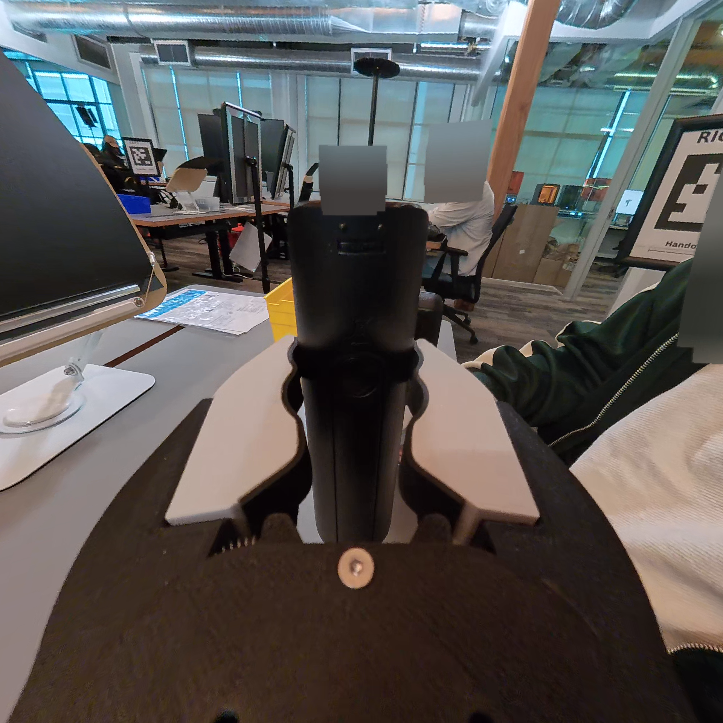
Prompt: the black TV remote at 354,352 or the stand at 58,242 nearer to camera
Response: the black TV remote

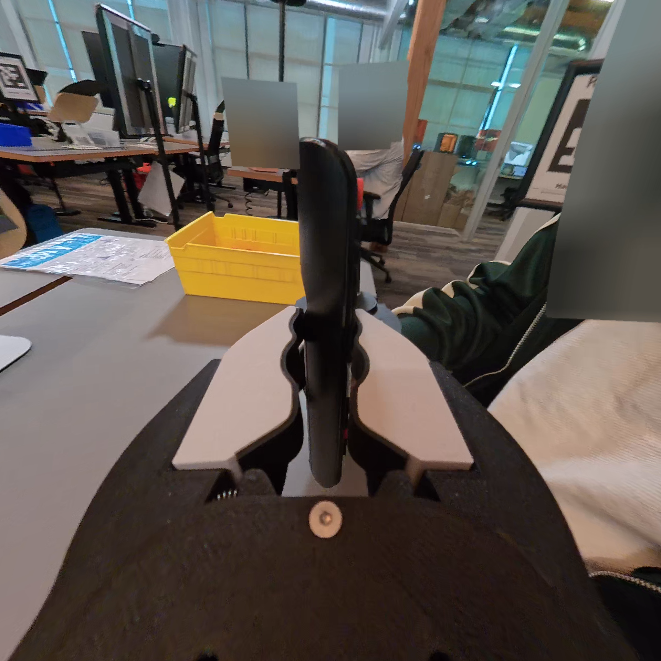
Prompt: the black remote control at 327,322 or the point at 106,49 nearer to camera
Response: the black remote control at 327,322

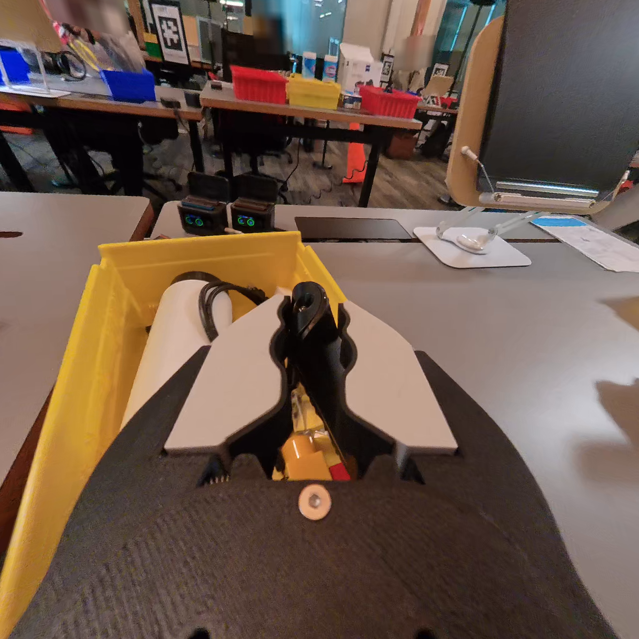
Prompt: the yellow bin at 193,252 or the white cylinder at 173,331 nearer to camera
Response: the white cylinder

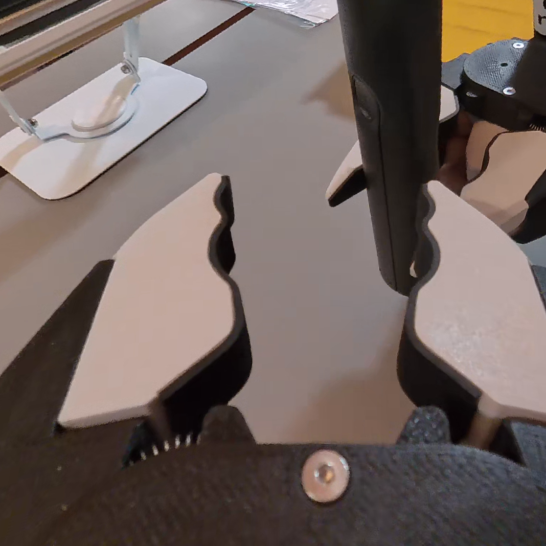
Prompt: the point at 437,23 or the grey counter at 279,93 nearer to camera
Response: the point at 437,23

